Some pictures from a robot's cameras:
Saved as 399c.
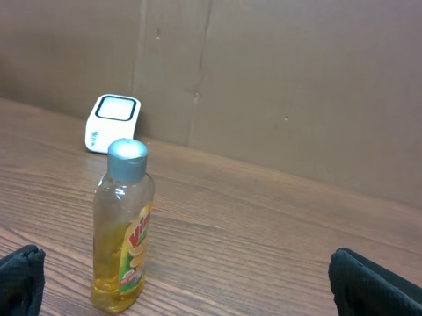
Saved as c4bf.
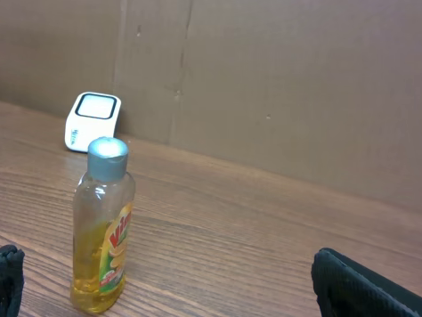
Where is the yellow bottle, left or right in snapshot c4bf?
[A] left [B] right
[A]
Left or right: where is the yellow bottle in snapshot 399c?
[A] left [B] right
[A]
